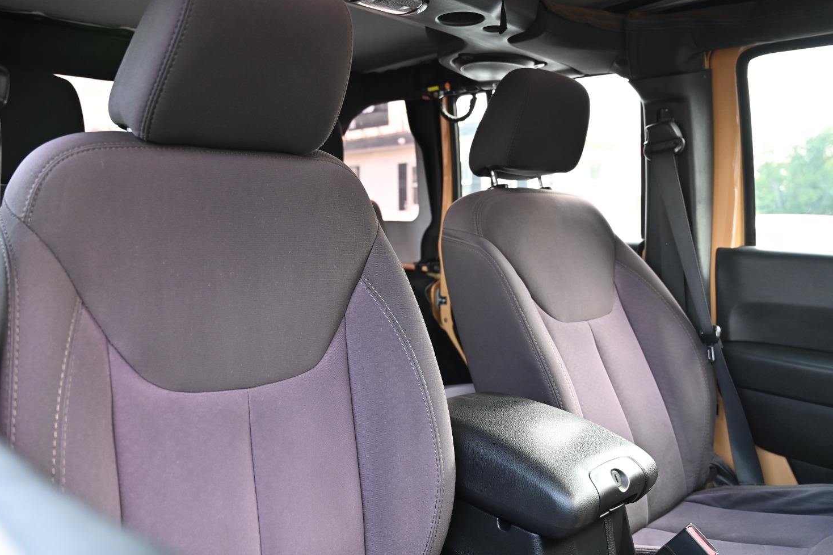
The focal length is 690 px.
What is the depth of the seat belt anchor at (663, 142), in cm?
134.0
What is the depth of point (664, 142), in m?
1.323
